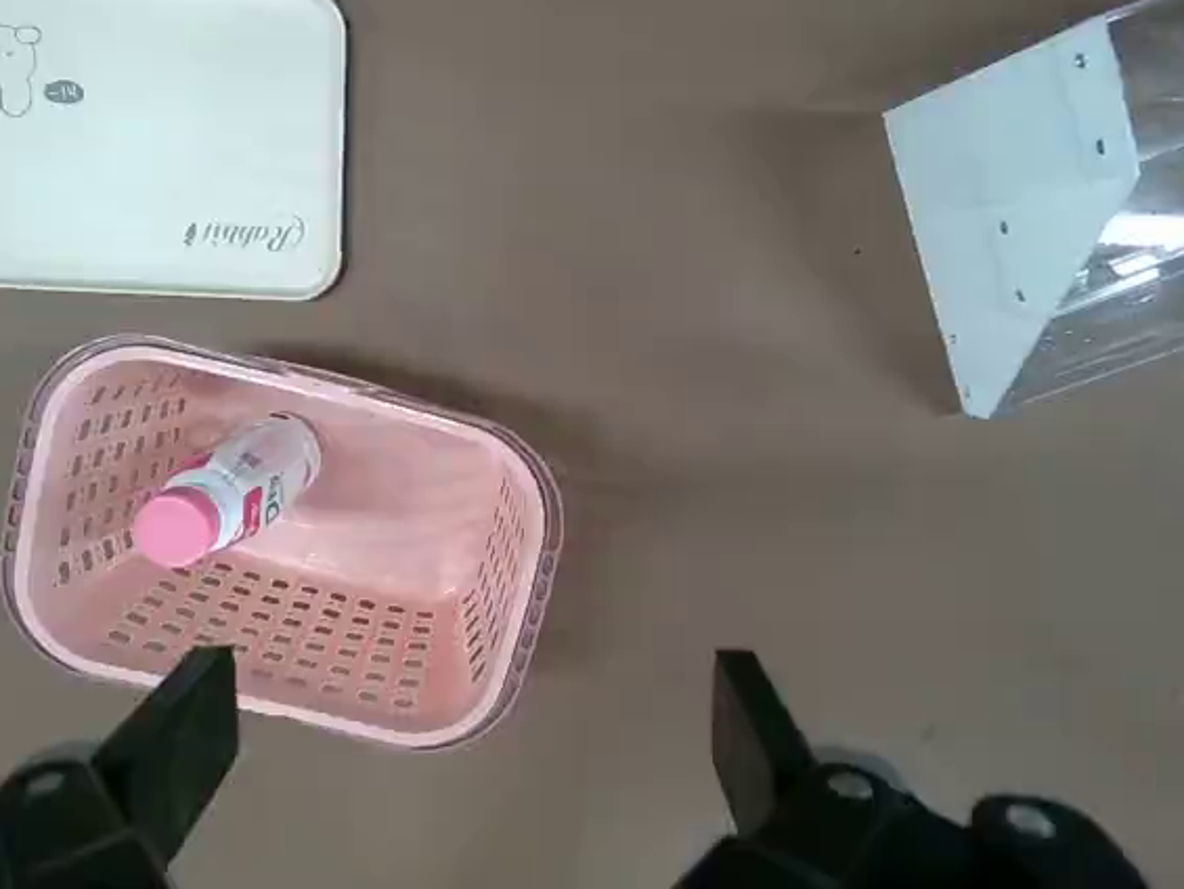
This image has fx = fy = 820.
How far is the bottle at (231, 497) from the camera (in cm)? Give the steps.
Physical size ≈ 5.2 cm
Endpoints: (204, 459), (256, 533)
Size in the image = √((256 − 204)² + (533 − 459)²) = 90 px
Distance from the camera = focal length × physical size ÷ size in the image = 820 × 5.2 ÷ 90 = 47.4 cm
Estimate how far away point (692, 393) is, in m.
0.618
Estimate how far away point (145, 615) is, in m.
0.511
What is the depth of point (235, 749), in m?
0.141
